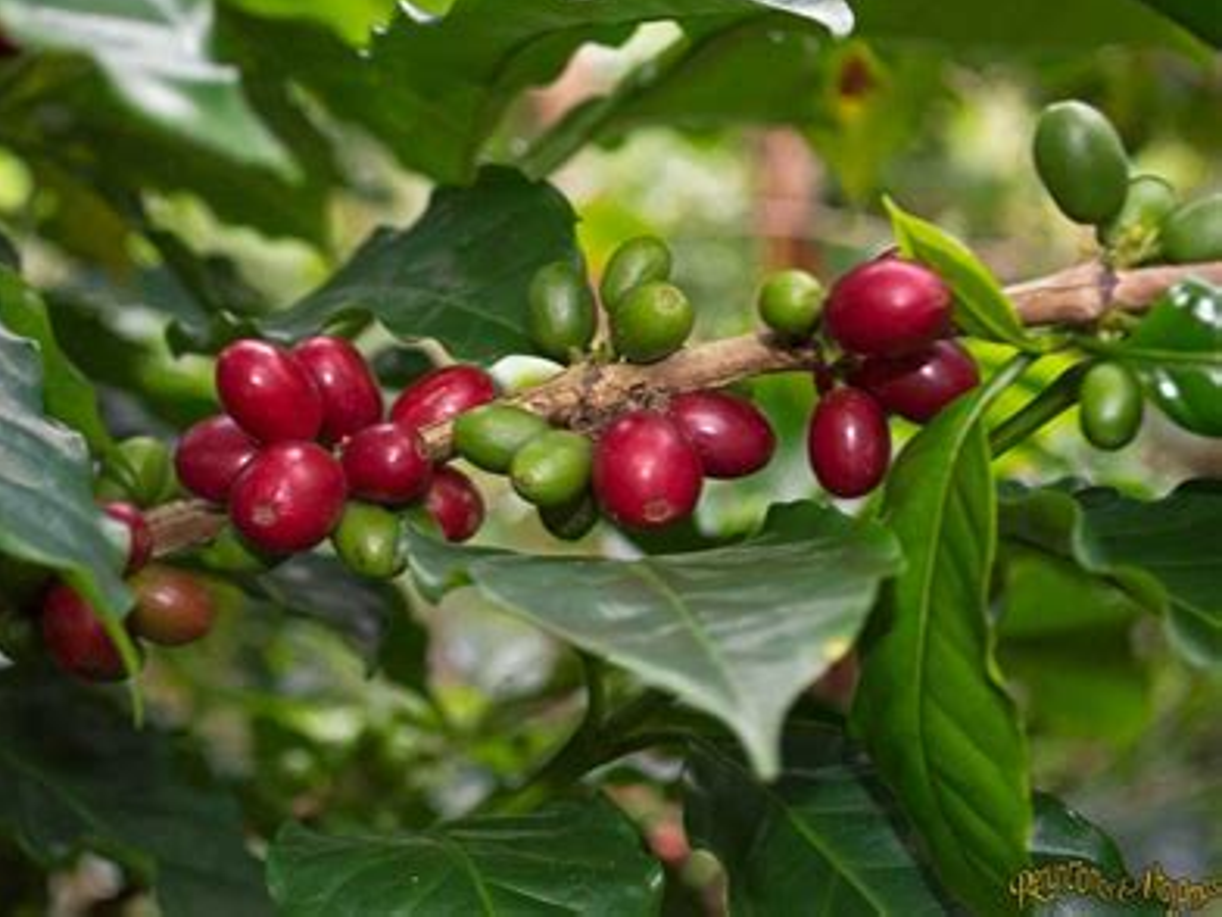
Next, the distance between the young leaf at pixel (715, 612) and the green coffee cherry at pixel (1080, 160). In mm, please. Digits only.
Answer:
85
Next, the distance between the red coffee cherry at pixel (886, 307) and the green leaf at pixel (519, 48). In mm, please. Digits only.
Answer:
105
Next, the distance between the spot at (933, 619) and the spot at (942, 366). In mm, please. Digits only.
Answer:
34
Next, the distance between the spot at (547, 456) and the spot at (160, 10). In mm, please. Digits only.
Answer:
92
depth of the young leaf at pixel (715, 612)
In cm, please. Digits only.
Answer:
34.4
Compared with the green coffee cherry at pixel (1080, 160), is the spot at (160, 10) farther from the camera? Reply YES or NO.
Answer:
NO
